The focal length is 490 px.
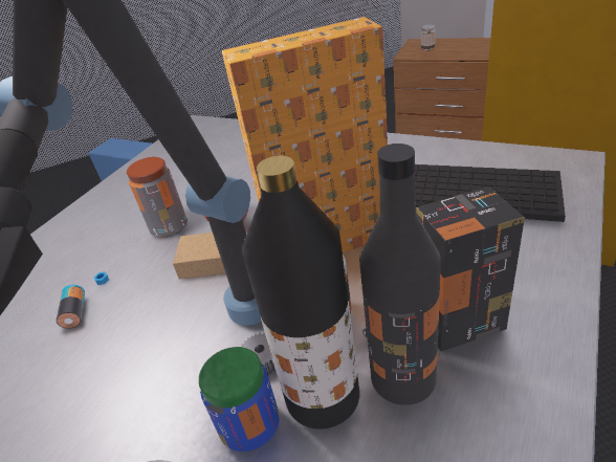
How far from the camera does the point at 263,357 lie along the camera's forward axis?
60.0 centimetres

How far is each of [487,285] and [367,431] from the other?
0.684 ft

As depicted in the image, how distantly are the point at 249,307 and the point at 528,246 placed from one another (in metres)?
0.416

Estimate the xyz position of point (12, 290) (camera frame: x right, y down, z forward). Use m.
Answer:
(-0.221, 0.045, 0.364)

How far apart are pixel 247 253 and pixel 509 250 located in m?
0.290

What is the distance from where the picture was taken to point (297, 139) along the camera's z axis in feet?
2.066

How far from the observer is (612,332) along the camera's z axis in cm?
166.9

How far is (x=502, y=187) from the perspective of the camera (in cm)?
81.5

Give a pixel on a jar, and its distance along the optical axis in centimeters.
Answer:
(239,398), 47.5 centimeters

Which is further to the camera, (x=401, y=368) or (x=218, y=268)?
(x=218, y=268)

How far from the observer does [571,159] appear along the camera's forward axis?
88.0 centimetres

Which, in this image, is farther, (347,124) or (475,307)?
(347,124)

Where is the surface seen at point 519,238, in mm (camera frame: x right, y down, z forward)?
(224, 8, 518)

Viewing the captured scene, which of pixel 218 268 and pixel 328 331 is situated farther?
pixel 218 268

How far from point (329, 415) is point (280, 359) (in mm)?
97

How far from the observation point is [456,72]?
6.920ft

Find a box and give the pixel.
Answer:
[474, 263]

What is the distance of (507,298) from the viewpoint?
1.878 ft

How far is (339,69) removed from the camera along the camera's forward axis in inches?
23.39
